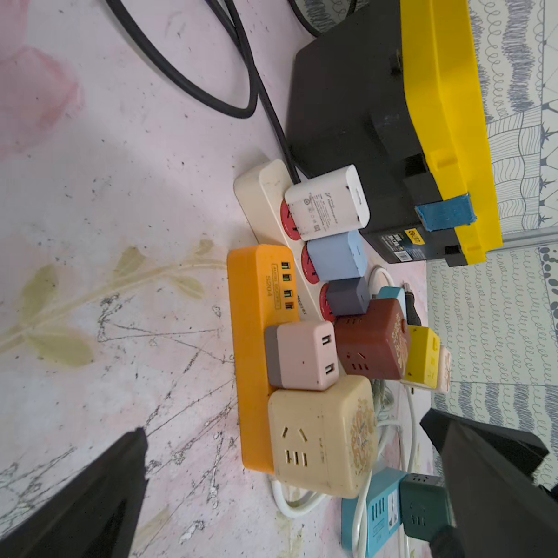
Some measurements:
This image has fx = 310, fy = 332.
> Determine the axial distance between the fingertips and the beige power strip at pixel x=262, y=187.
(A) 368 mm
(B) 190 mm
(B) 190 mm
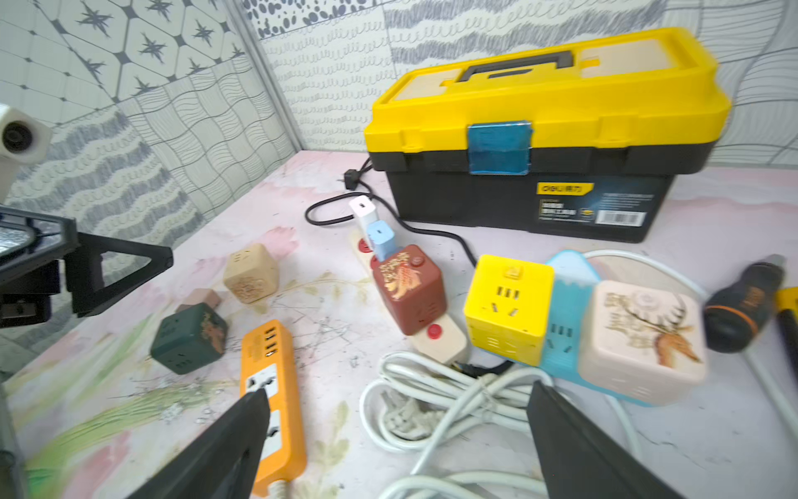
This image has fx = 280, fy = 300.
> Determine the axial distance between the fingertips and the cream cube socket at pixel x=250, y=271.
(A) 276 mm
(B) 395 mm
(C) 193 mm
(A) 276 mm
